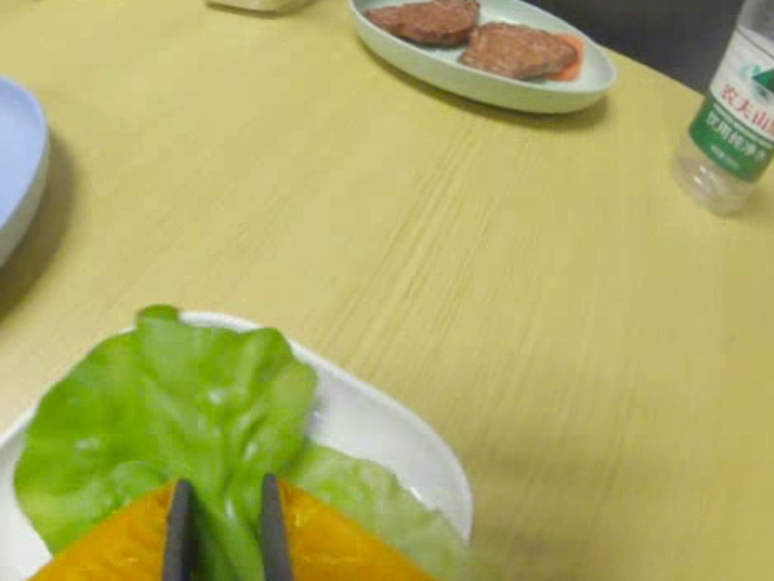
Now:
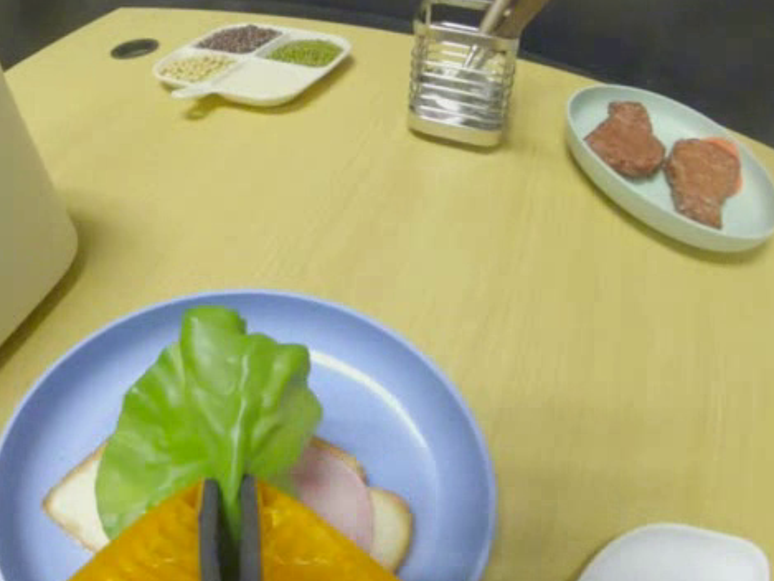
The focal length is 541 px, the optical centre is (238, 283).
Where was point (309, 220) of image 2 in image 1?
[64, 64]
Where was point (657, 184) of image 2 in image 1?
[454, 50]
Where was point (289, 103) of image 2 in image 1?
out of view
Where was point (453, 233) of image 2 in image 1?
[179, 73]
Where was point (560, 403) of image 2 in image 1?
[191, 199]
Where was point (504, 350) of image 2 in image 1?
[160, 153]
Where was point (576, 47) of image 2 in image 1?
out of view
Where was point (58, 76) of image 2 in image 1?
out of view
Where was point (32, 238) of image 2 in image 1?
out of view
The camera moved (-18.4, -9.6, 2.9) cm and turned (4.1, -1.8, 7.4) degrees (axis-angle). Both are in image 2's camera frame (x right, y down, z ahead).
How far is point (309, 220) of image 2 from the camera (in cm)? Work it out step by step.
In image 1: (64, 64)
Lens distortion: too large to triangulate
Depth ≈ 34.2 cm
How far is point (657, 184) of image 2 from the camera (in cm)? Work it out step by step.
In image 1: (454, 50)
Lens distortion: too large to triangulate
Depth ≈ 31.9 cm
